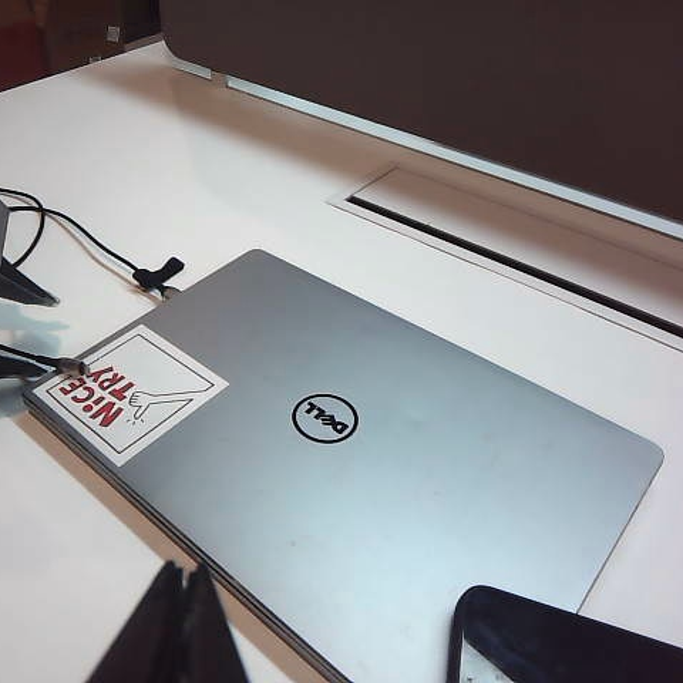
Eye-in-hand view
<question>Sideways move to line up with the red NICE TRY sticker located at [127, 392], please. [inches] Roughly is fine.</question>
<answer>Left by 3 in.</answer>
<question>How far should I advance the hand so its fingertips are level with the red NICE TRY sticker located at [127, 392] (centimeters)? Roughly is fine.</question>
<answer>27 cm.</answer>
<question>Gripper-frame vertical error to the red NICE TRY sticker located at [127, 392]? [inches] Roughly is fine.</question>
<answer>Down by 6 in.</answer>
